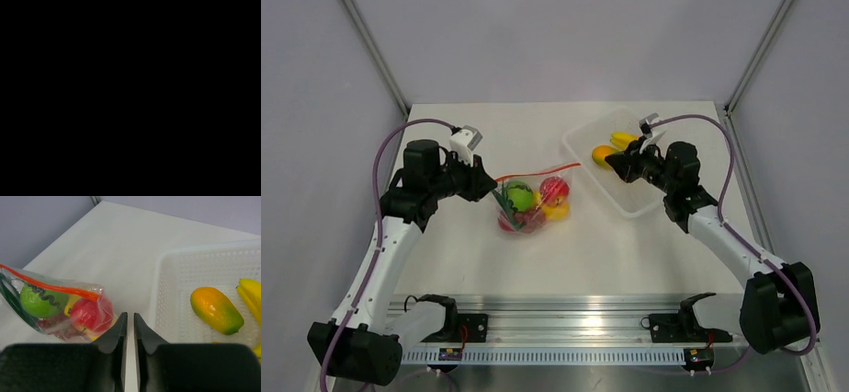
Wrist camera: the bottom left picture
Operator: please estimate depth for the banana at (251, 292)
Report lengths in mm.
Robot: approximately 299 mm
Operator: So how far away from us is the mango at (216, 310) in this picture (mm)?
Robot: approximately 294 mm
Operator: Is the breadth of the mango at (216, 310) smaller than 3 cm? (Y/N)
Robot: N
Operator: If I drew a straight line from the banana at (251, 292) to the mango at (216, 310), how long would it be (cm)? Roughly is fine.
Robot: approximately 8 cm
